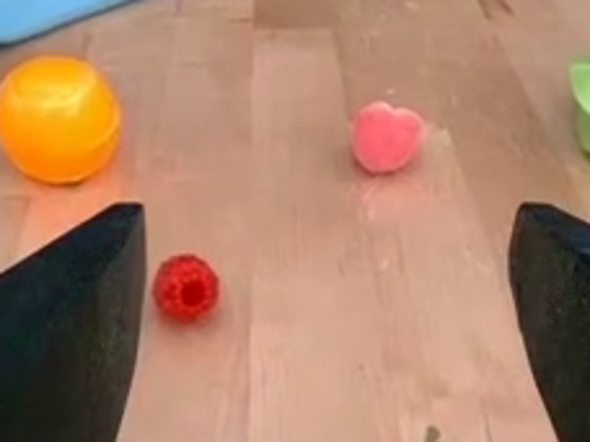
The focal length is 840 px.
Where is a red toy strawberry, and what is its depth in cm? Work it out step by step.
Location: (185, 280)
Edges: (161, 264), (209, 312)
Apparent size = sqrt((209 - 161)^2 + (312 - 264)^2) = 68 px
Physical size: about 2.4 cm
Depth = focal length * physical size / apparent size = 840 * 2.4 / 68 = 29.6 cm
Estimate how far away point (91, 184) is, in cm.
36.9
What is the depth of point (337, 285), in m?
0.317
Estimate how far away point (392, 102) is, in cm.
42.9
